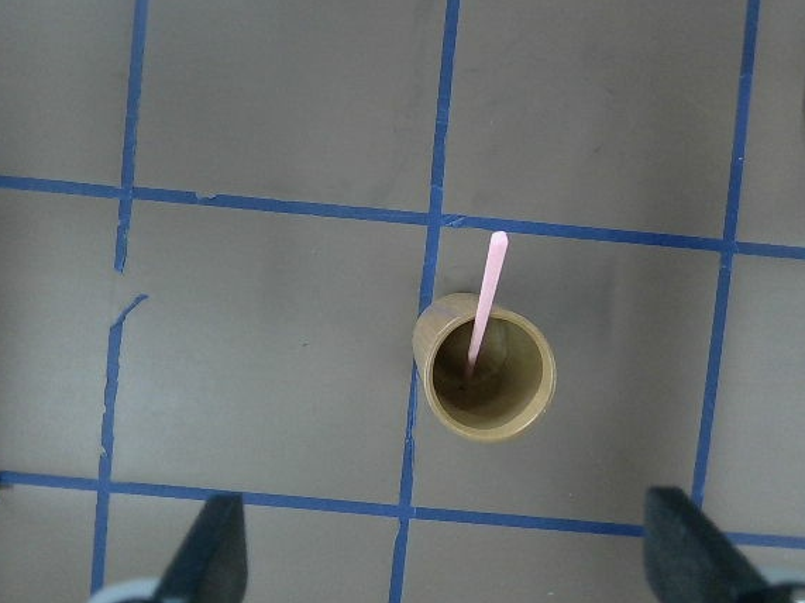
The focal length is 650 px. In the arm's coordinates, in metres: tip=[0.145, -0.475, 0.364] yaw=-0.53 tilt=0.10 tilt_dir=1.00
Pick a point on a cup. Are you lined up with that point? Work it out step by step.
Cup: at (494, 405)
Where the gripper would land: (407, 342)
Gap right in the image ~ 0.059 m
Gap up in the image ~ -0.037 m
Image right, in the arm's axes = (cos(yaw), sin(yaw)) = (cos(-0.53), sin(-0.53)) = (0.863, -0.506)
Image up, in the arm's axes = (-sin(yaw), cos(yaw)) = (0.506, 0.863)
Move = gap right * image right + gap up * image up = 0.059 * (0.863, -0.506) + (-0.037) * (0.506, 0.863) = (0.032, -0.062) m
Goal = tip + move = (0.145, -0.475) + (0.032, -0.062) = (0.177, -0.537) m
Length of the move = sqrt(0.032**2 + (-0.062)**2) = 0.070 m
Lined up (within 0.02 m)? 0.070 >= 0.02, so no
